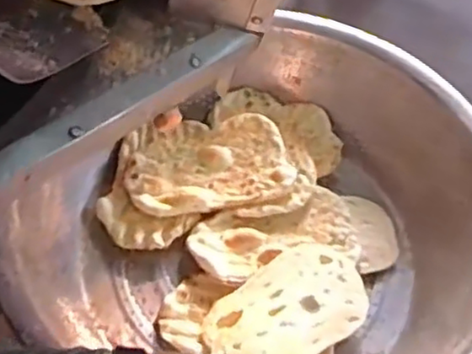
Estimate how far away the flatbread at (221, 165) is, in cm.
103.8
